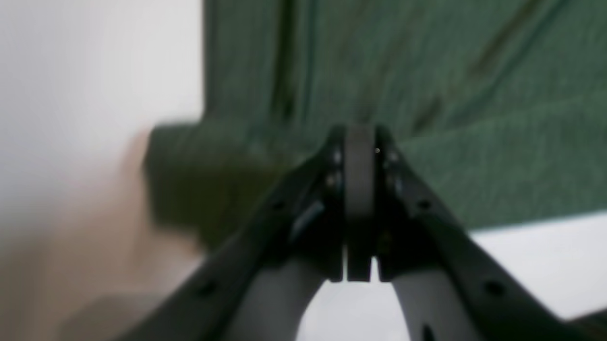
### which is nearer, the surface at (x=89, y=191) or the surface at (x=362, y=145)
The surface at (x=362, y=145)

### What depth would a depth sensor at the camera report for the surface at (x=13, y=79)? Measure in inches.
6.5in

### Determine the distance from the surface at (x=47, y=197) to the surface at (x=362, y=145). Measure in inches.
5.3in

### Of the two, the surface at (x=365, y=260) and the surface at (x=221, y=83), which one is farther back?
The surface at (x=221, y=83)

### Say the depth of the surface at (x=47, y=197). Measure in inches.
6.5in

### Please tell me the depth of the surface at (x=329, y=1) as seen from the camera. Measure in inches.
6.8in

